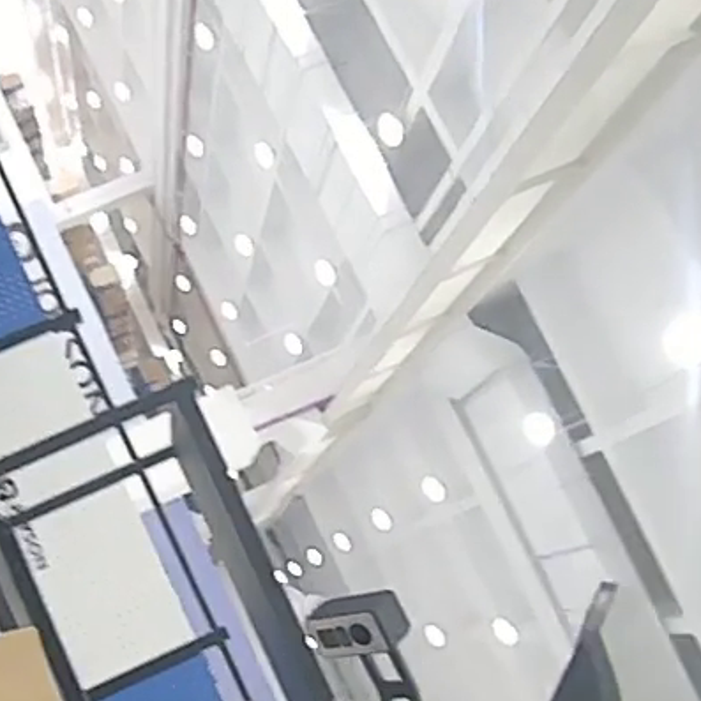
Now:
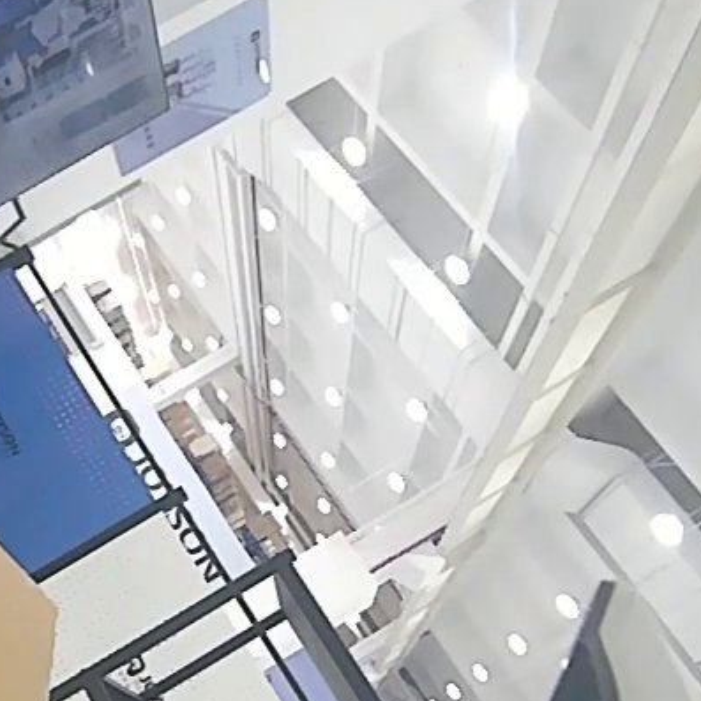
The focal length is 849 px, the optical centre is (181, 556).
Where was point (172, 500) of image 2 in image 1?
[65, 322]
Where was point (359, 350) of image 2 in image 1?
[277, 199]
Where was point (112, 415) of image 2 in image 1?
[13, 226]
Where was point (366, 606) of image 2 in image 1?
[246, 463]
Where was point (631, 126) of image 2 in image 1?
[594, 3]
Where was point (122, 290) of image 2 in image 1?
[36, 88]
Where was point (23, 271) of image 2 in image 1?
out of view
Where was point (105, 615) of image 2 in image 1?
out of view
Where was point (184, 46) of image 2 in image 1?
out of view
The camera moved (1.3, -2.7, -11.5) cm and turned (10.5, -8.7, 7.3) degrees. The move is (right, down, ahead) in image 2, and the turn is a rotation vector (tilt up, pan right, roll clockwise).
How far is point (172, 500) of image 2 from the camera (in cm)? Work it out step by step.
Same point in image 1: (65, 322)
Lens distortion: small
Without the rotation = (65, 322) rotated by (-10.5, 8.7, -7.3) degrees = (178, 492)
Shift in y = 492 − 500 = -8 px, too small to triangulate
Estimated depth ≈ 354.5 cm
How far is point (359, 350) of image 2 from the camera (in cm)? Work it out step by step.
Same point in image 1: (277, 199)
Lens distortion: small
Without the rotation = (277, 199) rotated by (-10.5, 8.7, -7.3) degrees = (366, 348)
Shift in x = 366 − 359 = 7 px, too small to triangulate
Estimated depth ≈ 661.1 cm
